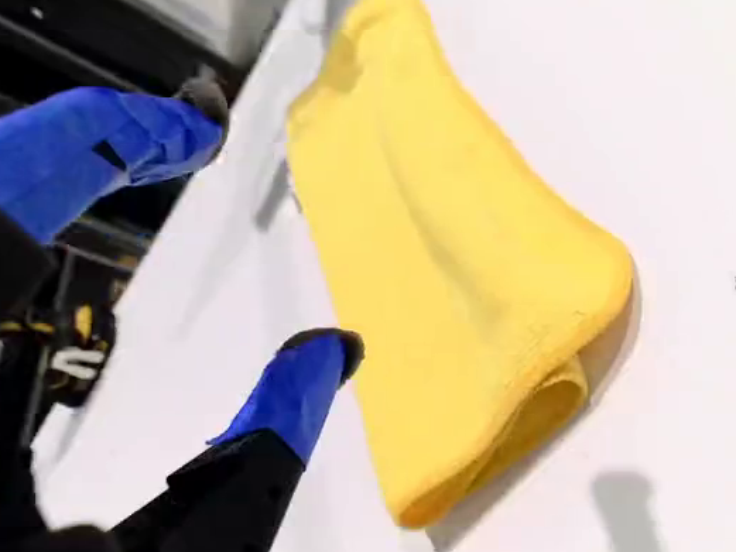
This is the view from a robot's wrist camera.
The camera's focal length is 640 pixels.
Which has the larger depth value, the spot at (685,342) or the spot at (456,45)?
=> For the spot at (685,342) versus the spot at (456,45), the deeper object is the spot at (456,45).
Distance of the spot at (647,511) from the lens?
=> From where the picture was taken, the spot at (647,511) is about 0.175 m away.
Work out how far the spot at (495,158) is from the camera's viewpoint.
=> From where the picture was taken, the spot at (495,158) is about 0.264 m away.
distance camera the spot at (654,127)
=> The image puts the spot at (654,127) at a depth of 0.208 m.
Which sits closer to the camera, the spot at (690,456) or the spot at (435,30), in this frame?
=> Of the two, the spot at (690,456) and the spot at (435,30), the one nearest the camera is the spot at (690,456).
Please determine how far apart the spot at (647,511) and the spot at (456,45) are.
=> distance from the spot at (647,511) to the spot at (456,45) is roughly 0.234 m
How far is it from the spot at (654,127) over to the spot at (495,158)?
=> The spot at (495,158) lies at a distance from the spot at (654,127) of about 0.070 m.
